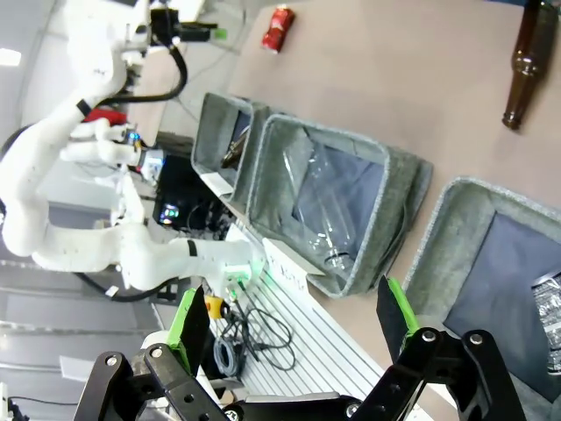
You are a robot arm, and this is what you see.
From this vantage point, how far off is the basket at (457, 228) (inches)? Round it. Around 14 in.
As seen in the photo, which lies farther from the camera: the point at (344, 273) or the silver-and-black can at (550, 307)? The point at (344, 273).
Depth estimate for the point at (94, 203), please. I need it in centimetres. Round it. Around 502 cm.
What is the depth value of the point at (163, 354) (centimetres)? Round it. Around 10 cm.
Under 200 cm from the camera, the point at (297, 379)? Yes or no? Yes.
